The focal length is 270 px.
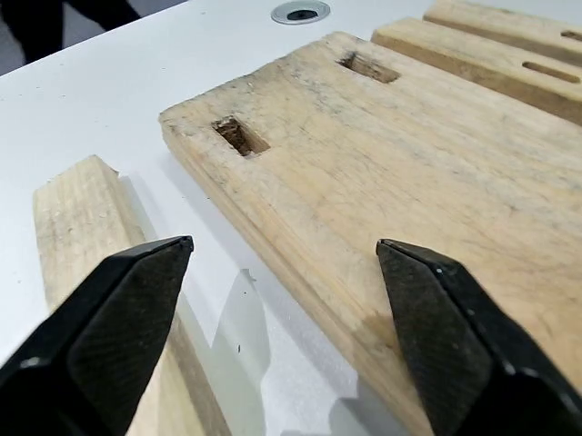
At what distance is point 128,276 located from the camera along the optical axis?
0.069m

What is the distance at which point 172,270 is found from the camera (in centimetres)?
8.9

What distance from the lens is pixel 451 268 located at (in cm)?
7.1

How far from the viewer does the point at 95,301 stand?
2.56 inches
